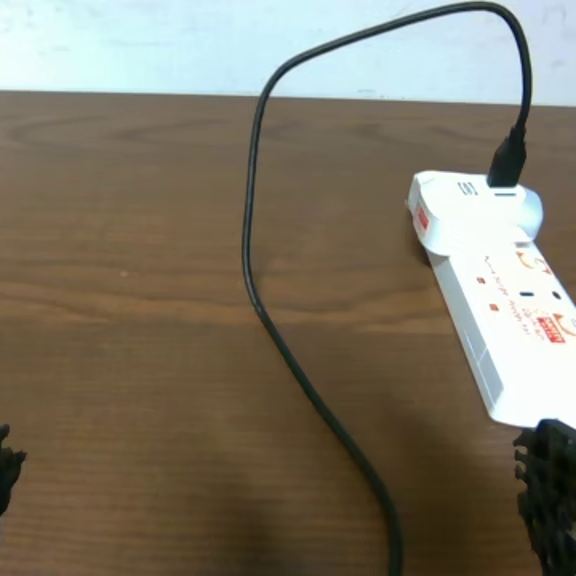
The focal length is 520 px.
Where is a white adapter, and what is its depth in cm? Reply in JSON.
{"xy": [546, 376], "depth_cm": 23.5}
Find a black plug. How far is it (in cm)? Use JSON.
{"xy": [511, 154], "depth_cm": 29.7}
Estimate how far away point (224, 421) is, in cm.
24.9
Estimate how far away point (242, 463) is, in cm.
23.2
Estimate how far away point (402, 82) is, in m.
0.554
